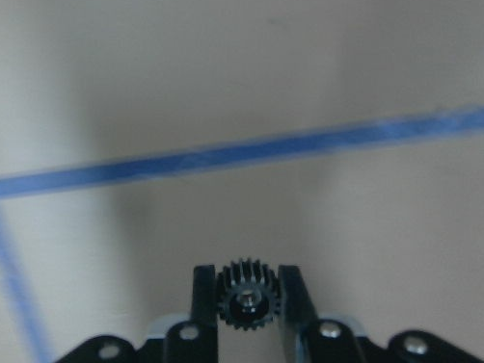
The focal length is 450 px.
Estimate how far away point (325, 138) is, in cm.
20.8
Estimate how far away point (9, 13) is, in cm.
19.8
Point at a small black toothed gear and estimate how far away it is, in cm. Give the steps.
Position in the image: (246, 288)
Edge pixels: (217, 297), (278, 291)
Span in pixels = sqrt((278 - 217)**2 + (297 - 291)**2) = 61 px
True span ~ 1.9 cm
Depth = focal length * true span / span in pixels = 450 * 1.9 / 61 = 14.0 cm
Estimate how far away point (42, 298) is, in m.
0.244
